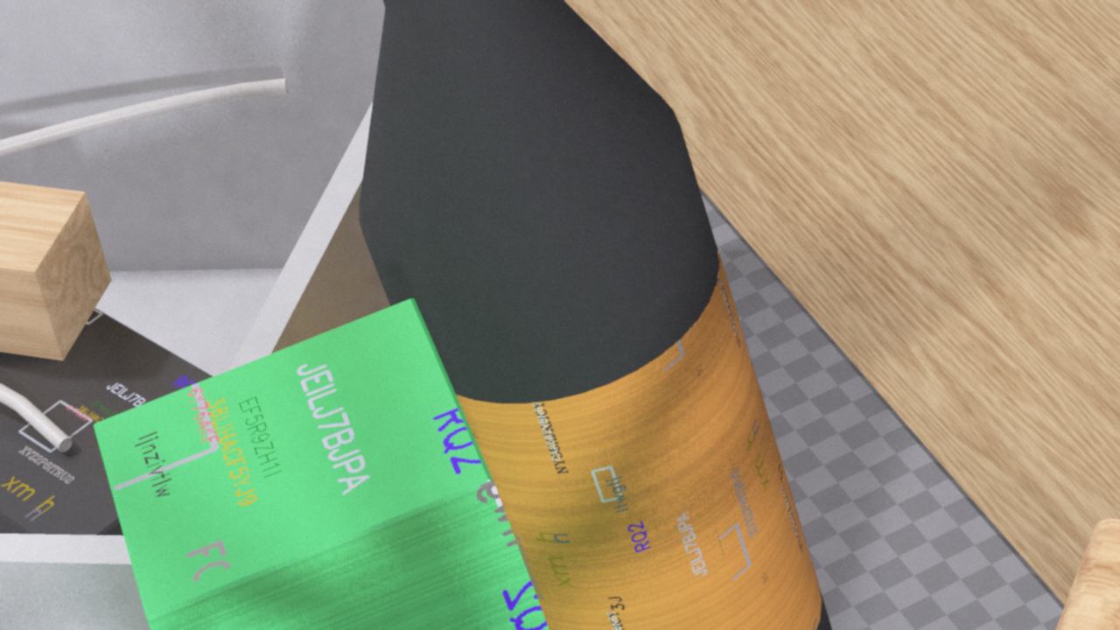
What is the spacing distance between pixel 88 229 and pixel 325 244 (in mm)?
101

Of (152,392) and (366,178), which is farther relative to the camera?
(152,392)

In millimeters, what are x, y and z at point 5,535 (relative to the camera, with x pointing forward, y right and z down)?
(805, -135, 54)

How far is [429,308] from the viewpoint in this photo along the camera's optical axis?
734mm

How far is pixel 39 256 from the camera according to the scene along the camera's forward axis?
2.991 feet

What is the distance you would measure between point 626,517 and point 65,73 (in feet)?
1.13

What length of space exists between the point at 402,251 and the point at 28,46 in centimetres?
33.9

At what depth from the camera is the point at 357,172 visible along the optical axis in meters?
0.89

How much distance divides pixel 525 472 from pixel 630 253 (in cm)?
6.3

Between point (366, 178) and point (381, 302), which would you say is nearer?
point (366, 178)

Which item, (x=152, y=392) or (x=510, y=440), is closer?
(x=510, y=440)

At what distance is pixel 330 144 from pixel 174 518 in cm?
37.9

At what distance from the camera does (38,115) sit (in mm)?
1053

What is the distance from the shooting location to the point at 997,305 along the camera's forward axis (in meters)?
1.92

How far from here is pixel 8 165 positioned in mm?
1072

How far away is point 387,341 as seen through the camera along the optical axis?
2.240 ft

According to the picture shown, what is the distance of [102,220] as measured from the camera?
1076 millimetres

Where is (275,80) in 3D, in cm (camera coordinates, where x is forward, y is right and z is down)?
(98.1, -8.4, -6.9)

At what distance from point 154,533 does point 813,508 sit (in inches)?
11.88

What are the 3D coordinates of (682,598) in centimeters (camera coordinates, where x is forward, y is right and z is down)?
(78.0, 2.9, 6.7)

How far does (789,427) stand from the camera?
0.94 meters
